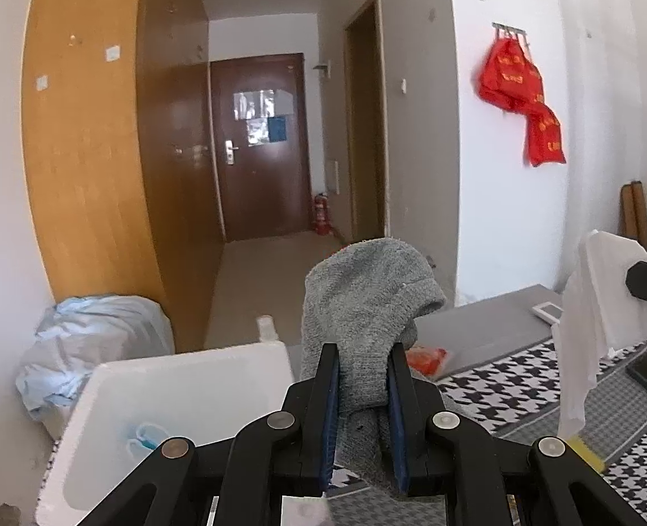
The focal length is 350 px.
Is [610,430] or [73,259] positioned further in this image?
[73,259]

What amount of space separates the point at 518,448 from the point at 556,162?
71.55 inches

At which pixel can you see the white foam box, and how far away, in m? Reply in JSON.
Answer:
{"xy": [179, 396], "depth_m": 0.265}

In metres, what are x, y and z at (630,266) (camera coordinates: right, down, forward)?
(0.159, 0.002, 0.129)

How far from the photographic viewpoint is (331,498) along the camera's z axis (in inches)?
11.35

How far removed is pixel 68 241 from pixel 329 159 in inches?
109.24

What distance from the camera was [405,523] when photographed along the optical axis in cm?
24.8

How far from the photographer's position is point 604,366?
38.0 cm

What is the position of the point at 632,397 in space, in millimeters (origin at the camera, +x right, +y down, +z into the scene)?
(414, 187, 305)

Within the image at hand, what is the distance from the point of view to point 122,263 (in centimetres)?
126.6

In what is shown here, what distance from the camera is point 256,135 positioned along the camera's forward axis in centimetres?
352.0

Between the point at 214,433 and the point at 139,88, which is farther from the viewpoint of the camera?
the point at 139,88

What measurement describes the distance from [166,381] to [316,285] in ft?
0.646

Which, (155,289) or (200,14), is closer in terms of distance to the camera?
(155,289)

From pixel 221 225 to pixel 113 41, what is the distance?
277.0 centimetres

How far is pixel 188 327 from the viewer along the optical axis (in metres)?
1.633

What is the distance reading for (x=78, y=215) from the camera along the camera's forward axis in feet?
3.795

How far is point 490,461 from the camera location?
0.060 meters
